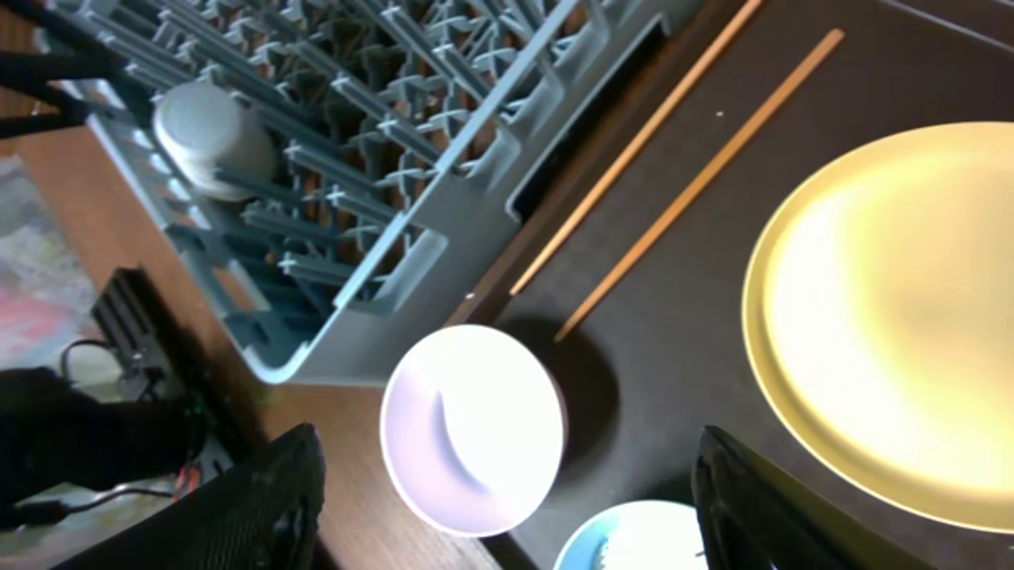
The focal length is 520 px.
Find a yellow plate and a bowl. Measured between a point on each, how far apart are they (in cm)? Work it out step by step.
Yellow plate: pixel (878, 295), depth: about 25.9 cm
Bowl: pixel (472, 417), depth: about 34.2 cm
Offset in the image plane: about 22.7 cm
Depth offset = 34.2 - 25.9 = 8.3 cm
Straight-line distance = sqrt(offset in the image plane^2 + depth offset^2) = sqrt(22.7^2 + 8.3^2) = 24.2 cm
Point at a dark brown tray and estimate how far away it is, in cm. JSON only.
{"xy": [650, 366], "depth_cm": 30.3}
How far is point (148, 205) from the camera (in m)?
0.370
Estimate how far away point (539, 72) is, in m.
0.279
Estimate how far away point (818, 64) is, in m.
0.289
